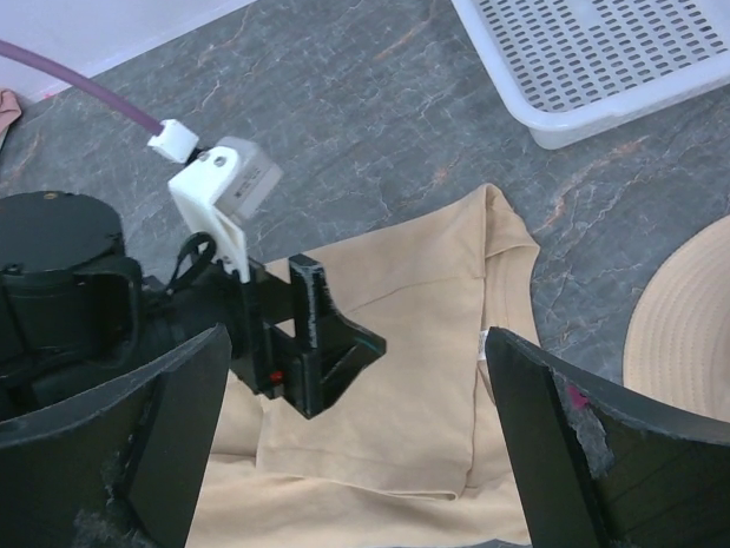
**Estimate the camera's range to the basket near [600, 51]. [inches] A rough figure will do.**
17 inches

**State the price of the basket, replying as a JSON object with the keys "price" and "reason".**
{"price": null, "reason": "The photo doesn't show what it cost, so I can't tell."}

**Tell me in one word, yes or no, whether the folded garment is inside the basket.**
No

**In three-dimensional space, how far apart are the hat near [695, 322] and the basket near [600, 51] in inches? A rough figure will do.**
11 inches

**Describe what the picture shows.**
A black robotic gripper is above a folded beige garment on a grey marbled surface, with a white perforated basket and part of a round woven straw-coloured item nearby.

